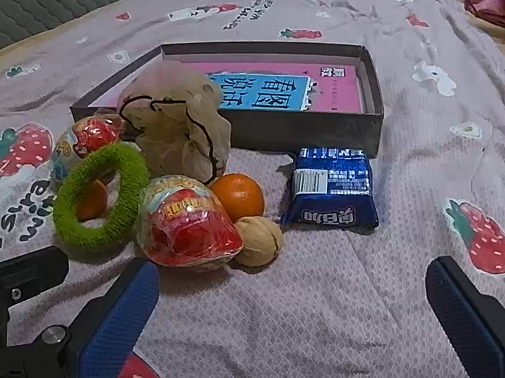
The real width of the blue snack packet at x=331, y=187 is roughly 5.4 cm.
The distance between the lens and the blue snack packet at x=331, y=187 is 22.6 cm.
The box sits 27.5 cm from the camera.
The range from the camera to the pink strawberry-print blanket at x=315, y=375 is 14.8 cm.
